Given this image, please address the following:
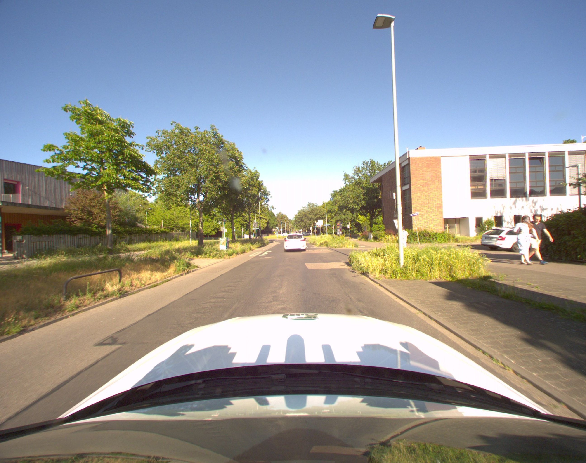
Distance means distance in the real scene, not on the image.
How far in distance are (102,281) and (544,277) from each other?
1200 cm

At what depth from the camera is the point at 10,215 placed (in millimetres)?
17885

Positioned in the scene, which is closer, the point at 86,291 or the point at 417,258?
the point at 86,291

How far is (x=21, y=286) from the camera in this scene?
5105mm

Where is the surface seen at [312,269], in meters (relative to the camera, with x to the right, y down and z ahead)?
(0.61, 1.53, 8.56)

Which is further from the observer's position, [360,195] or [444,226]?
[360,195]

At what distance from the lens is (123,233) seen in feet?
68.8

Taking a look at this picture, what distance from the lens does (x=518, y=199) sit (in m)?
24.9

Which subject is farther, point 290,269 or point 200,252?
point 200,252

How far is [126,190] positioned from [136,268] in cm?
383

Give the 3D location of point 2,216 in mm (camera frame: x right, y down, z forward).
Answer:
(-20259, -930, 15089)

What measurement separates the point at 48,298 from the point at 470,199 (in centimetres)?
3255

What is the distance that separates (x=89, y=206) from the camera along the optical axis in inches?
736

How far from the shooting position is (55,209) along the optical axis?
689 inches

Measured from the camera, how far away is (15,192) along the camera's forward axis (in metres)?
18.4

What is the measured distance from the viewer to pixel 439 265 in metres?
6.42

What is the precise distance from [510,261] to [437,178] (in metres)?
19.4

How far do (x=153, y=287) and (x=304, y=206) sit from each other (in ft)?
230

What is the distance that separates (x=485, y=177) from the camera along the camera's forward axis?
25.0m

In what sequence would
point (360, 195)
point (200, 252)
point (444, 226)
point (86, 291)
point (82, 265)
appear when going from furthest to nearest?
point (360, 195) → point (444, 226) → point (200, 252) → point (82, 265) → point (86, 291)

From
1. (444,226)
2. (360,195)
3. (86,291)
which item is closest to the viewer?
(86,291)

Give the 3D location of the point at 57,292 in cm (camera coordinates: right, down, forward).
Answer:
(-560, 145, 513)

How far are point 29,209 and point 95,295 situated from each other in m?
19.1
